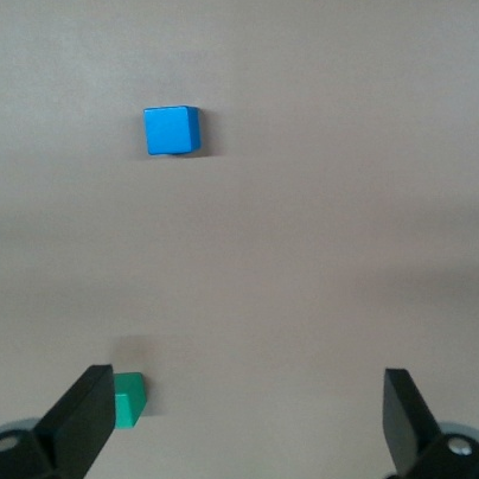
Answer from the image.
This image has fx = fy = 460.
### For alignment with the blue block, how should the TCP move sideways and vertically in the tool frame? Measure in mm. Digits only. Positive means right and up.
[-105, 110]

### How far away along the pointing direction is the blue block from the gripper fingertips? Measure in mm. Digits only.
341

